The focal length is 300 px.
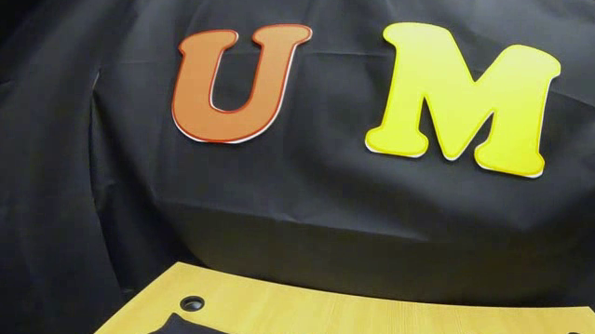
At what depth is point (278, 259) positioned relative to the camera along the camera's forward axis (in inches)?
25.62

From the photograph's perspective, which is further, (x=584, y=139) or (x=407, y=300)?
(x=407, y=300)

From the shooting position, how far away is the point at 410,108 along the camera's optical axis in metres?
0.525

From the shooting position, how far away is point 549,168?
0.450 m

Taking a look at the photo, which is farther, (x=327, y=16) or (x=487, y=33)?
(x=327, y=16)

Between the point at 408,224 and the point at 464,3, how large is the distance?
1.814ft

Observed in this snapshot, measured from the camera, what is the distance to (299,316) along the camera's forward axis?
0.543 metres

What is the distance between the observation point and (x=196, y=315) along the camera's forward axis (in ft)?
1.735

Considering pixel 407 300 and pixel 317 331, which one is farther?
pixel 407 300

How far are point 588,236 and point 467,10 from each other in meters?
0.661

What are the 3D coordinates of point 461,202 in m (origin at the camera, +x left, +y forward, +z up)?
(-0.316, 0.512, -0.072)

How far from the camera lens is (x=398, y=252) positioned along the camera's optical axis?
568mm

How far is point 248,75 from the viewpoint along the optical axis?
618mm

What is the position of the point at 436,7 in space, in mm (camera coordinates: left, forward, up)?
(-233, 485, 386)

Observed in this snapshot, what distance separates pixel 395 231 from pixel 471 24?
517mm

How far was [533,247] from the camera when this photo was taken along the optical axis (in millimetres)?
478

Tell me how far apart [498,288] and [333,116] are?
586 millimetres

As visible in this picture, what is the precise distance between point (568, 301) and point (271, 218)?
817 mm

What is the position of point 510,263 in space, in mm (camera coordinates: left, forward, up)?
(-468, 504, -236)

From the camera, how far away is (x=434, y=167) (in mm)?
527

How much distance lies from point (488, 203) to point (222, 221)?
0.581 meters
